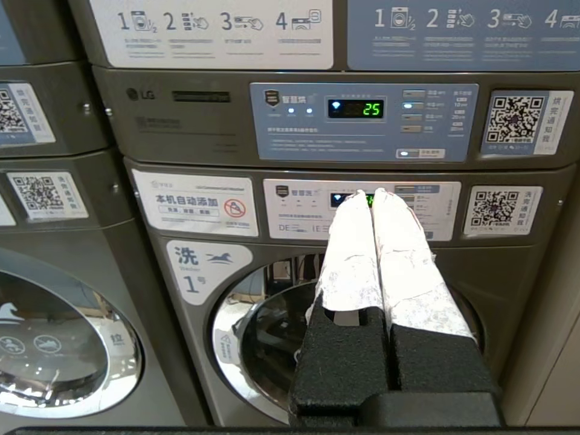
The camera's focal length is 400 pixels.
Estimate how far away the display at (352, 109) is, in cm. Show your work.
Actual size ≈ 6.9 cm
Edge pixels: (328, 109), (383, 109)
Size in pixels = 383 − 328 = 55 px
Depth = focal length × actual size / size in pixels = 400 × 6.9 / 55 = 50.2 cm
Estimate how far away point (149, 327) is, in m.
0.824
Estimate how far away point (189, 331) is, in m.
0.798
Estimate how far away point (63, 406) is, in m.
0.936
